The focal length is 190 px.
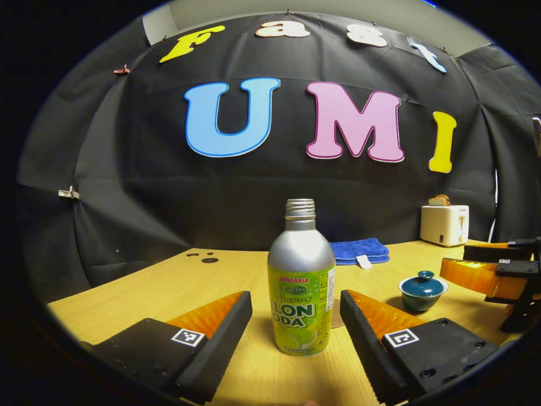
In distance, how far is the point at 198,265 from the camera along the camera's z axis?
45.7 centimetres

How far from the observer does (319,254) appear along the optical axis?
0.142 meters

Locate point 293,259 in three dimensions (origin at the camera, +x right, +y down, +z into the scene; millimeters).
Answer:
(17, 50, 140)

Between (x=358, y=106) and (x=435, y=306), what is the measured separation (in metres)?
0.624

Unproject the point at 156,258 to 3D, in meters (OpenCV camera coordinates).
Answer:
(-0.419, 0.221, 0.570)

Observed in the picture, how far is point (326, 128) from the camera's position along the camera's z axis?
49.8 centimetres

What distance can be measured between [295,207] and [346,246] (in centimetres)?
45.2

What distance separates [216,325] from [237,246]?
50.8 centimetres

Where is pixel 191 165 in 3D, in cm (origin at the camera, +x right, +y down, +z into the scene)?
(-24.6, -13.0, 53.5)

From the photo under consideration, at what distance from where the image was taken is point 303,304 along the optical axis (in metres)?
0.133

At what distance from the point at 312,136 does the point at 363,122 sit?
0.582 ft

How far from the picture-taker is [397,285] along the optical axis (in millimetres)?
276

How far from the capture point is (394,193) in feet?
1.765

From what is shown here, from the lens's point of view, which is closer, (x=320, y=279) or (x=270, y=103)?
(x=320, y=279)

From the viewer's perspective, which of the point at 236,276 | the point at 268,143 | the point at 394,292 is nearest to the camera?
the point at 394,292

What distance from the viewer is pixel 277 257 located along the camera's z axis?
14.9 centimetres

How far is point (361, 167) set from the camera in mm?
522

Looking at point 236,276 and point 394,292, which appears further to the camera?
point 236,276

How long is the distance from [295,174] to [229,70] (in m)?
0.463

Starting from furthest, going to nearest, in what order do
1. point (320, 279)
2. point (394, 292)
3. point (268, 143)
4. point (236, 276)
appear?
point (268, 143)
point (236, 276)
point (394, 292)
point (320, 279)

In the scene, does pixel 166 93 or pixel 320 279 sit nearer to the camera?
pixel 320 279

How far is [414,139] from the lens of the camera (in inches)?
19.46

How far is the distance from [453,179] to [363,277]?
64.7 centimetres
